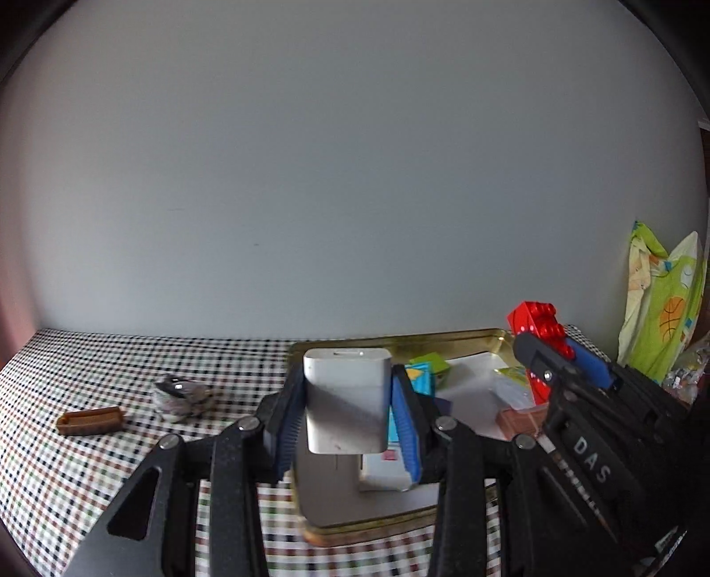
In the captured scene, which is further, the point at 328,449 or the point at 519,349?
the point at 519,349

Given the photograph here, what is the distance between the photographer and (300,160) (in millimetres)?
264

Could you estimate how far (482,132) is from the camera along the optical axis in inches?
10.61

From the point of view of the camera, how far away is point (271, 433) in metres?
0.07

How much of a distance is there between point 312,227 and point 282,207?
0.04 metres

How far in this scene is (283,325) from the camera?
1.124ft

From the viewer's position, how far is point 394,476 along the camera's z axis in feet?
0.49

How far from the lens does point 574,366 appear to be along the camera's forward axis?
0.281 feet

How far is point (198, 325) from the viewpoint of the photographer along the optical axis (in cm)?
32.4

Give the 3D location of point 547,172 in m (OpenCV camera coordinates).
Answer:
(0.310, -0.202, 0.300)

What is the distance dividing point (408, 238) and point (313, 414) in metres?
0.27

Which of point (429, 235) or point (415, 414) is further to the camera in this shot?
point (429, 235)

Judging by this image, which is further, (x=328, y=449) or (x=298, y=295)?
(x=298, y=295)

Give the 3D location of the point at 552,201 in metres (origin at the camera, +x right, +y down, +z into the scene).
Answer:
(0.328, -0.162, 0.321)

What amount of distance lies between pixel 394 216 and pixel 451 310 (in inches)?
6.31

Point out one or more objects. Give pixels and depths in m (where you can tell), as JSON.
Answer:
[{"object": "white charger", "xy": [346, 400], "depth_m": 0.091}, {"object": "checked counter", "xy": [89, 462]}, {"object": "gold tray", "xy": [400, 344], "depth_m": 0.284}]

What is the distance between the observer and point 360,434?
96 mm

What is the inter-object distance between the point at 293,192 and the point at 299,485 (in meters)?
0.28
